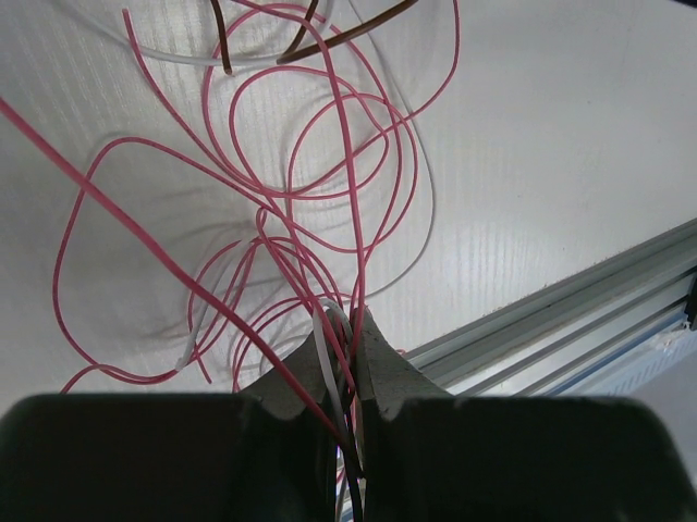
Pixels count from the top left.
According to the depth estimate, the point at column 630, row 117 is 22.4 cm from the camera.
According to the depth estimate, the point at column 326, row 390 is 8.3 cm from the camera.
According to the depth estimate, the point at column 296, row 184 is 15.3 cm from the camera.
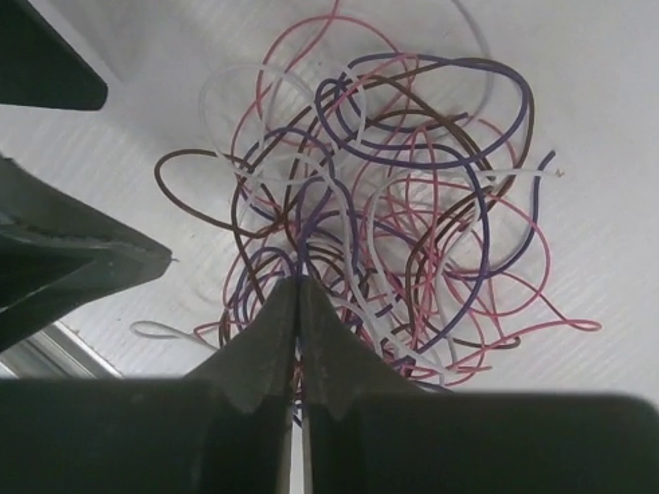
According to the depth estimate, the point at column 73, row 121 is 21.7 cm from the camera.
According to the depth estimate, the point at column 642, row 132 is 21.3 cm from the camera.
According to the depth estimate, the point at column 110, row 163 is 22.2 cm from the camera.
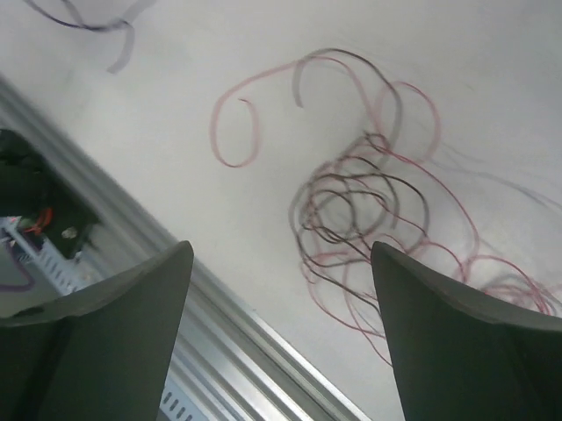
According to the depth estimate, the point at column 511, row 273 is 25.4 cm from the camera.
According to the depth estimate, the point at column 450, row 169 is 26.7 cm from the camera.
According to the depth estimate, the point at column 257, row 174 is 32.4 cm from the camera.
